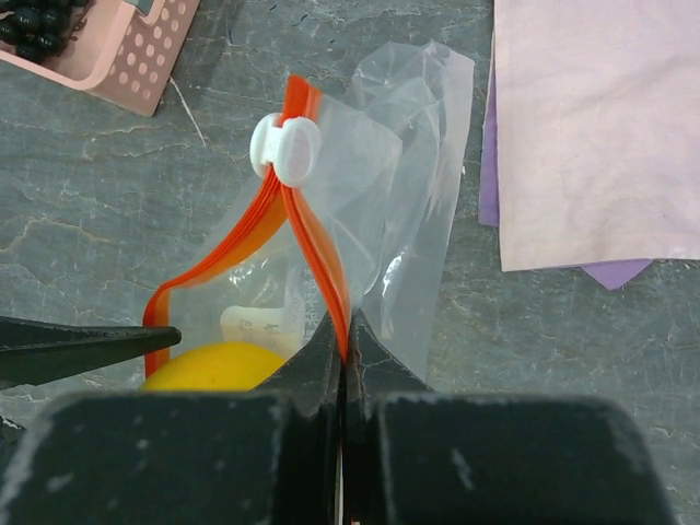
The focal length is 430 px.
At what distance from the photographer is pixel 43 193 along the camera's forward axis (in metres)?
0.369

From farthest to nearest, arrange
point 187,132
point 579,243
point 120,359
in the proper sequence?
1. point 187,132
2. point 579,243
3. point 120,359

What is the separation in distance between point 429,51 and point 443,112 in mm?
51

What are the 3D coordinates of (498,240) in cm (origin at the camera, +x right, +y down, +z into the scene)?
(11.5, -1.8, 33.0)

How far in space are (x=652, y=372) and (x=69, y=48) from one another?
21.31 inches

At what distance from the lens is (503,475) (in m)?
0.030

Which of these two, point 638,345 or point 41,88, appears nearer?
point 638,345

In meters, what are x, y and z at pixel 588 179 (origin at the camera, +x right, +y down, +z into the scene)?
(0.178, -0.063, 0.316)

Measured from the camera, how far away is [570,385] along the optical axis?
324mm

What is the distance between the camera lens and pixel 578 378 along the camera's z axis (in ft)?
1.062

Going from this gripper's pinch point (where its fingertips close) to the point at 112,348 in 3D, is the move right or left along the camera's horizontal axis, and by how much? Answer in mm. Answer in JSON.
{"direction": "left", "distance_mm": 89}

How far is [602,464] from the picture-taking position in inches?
1.20

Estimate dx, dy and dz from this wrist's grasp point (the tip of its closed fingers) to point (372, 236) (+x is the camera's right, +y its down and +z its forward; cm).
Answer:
(2.0, -3.8, 18.6)

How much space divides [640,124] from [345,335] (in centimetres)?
31.2

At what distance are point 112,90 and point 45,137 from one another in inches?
4.93

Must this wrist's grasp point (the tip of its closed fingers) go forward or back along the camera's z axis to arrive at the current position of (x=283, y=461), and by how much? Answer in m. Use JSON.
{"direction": "back", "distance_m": 0.113}

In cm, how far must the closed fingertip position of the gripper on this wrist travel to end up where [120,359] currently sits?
9.8

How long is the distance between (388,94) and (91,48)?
258mm

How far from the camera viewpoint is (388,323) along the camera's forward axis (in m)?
0.335

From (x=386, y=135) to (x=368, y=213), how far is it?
63 millimetres

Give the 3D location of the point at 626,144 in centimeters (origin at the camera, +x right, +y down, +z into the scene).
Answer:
(20.3, -8.8, 31.1)

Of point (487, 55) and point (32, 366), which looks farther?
point (487, 55)

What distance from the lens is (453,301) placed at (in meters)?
0.333

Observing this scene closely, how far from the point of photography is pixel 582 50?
0.308 metres

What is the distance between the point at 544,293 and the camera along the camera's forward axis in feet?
1.070

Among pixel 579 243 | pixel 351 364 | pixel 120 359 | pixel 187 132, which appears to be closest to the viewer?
pixel 351 364

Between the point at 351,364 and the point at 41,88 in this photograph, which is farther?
the point at 41,88
